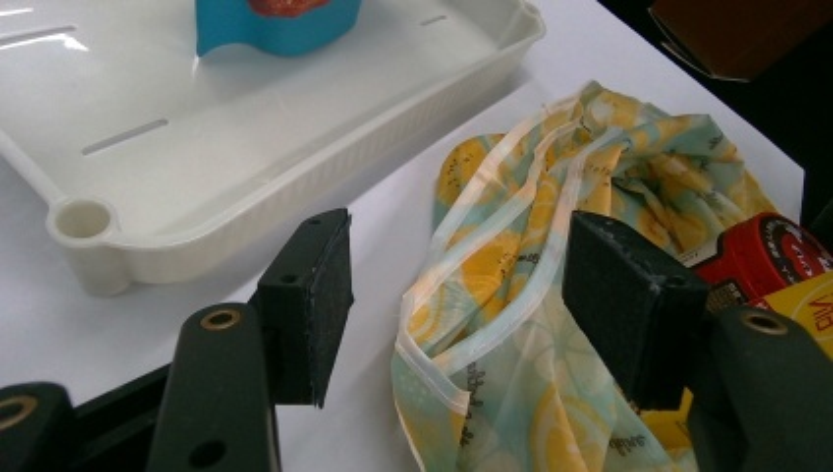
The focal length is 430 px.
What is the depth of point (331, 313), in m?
0.087
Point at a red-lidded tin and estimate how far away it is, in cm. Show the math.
Position in the image: (765, 254)
Opposite edges: (742, 223), (769, 292)
Apparent size = √((769 - 742)² + (292 - 223)²) = 74 px
True size ≈ 3.6 cm
Depth = focal length · true size / apparent size = 430 · 3.6 / 74 = 20.9 cm
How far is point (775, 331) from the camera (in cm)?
6.4
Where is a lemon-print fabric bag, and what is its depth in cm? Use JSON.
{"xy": [513, 406], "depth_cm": 12.6}
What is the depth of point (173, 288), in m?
0.154
